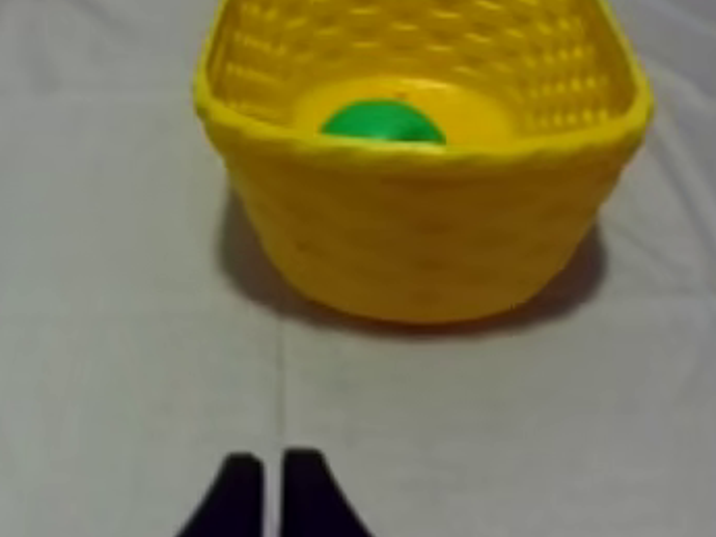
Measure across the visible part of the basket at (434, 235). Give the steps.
True span ≈ 16.5 cm
Opposite edges: (195, 79), (632, 158)
Apparent span = √((632 − 195)² + (158 − 79)²) = 444 px
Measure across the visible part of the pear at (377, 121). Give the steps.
True span ≈ 4.7 cm
Opposite edges: (326, 121), (430, 121)
Apparent span = 430 − 326 = 104 px
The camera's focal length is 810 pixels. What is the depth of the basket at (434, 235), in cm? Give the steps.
Distance = focal length × true span ÷ apparent span = 810 × 16.5 ÷ 444 = 30.1 cm
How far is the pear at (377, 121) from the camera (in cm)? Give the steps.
Distance = focal length × true span ÷ apparent span = 810 × 4.7 ÷ 104 = 36.6 cm
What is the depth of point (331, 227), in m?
0.296
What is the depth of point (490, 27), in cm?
42.4
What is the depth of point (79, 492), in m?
0.289
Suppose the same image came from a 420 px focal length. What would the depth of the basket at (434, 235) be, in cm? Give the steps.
Distance = focal length × true span ÷ apparent span = 420 × 16.5 ÷ 444 = 15.6 cm
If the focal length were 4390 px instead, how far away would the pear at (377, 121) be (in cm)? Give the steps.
Distance = focal length × true span ÷ apparent span = 4390 × 4.7 ÷ 104 = 198.4 cm
